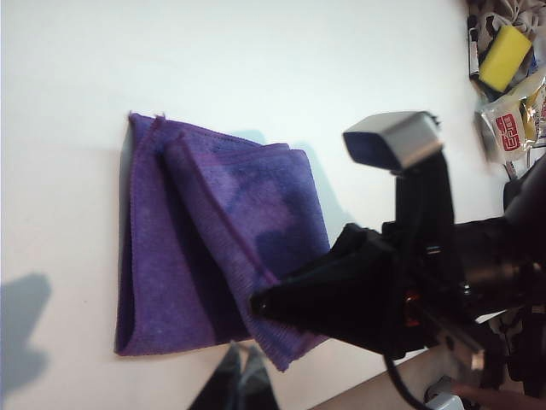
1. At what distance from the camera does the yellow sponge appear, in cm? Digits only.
74.1
